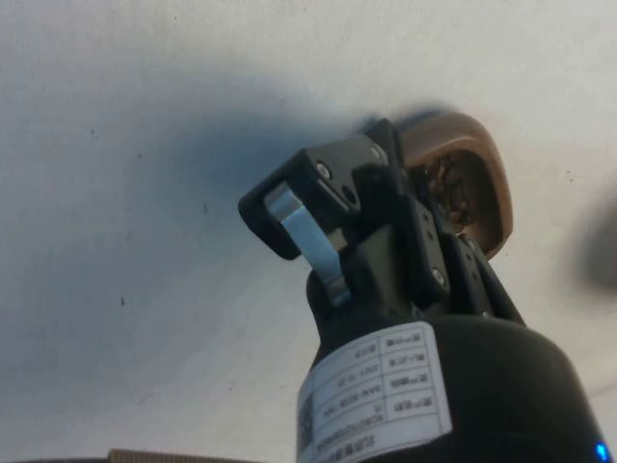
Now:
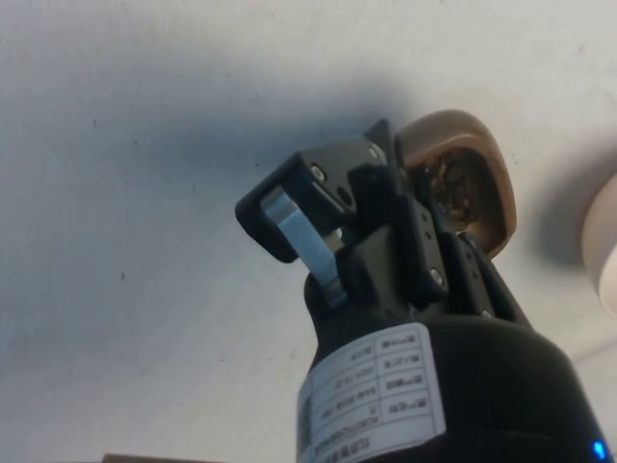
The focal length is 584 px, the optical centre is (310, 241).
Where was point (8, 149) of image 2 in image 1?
out of view
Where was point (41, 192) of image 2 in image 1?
[30, 210]
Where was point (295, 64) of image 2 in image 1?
[328, 67]
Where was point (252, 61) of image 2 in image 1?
[278, 63]
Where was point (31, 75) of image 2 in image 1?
[16, 77]
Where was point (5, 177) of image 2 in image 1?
out of view
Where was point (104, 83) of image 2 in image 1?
[104, 87]
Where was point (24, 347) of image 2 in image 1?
[11, 376]
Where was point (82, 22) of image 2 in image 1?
[78, 15]
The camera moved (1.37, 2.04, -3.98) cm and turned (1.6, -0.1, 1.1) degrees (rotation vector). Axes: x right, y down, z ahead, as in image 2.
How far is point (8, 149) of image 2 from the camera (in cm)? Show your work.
In image 1: out of view, so can't triangulate
Depth by eye ≈ 27.5 cm
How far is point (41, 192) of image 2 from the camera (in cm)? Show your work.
In image 1: (30, 210)
Lens distortion: small
Corrected for the turn = (30, 210) rotated by (-1.6, 0.1, -1.1) degrees = (31, 232)
Parallax in y = 232 - 192 = 40 px
Pixels from centre = 232 - 241 = -9 px
Depth = (focal length * move down - pixels from centre * move ahead) / parallax = (584 * 2.04 - (-9) * (-3.98)) / 40 = (1191.36 - 35.82) / 40 = 1155.54 / 40 = 28.9 cm
